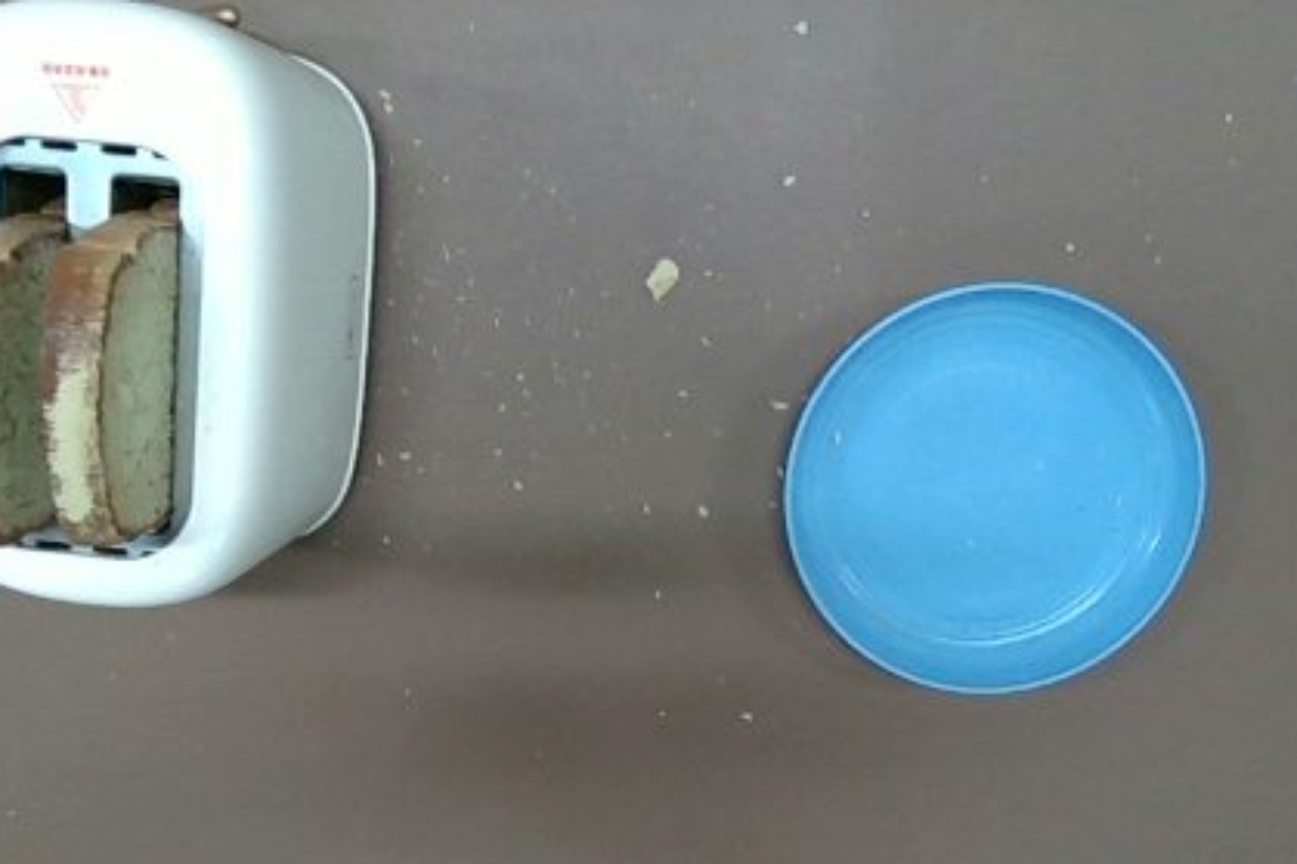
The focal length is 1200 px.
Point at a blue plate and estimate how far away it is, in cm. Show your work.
Position in the image: (995, 469)
Opposite edges: (787, 489), (1202, 489)
Apparent span = 1202 - 787 = 415 px
Actual span ≈ 19.6 cm
Depth = focal length × actual span / apparent span = 1200 × 19.6 / 415 = 56.7 cm
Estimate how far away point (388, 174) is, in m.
0.57
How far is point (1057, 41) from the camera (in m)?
0.55
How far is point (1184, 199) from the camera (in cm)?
56.1
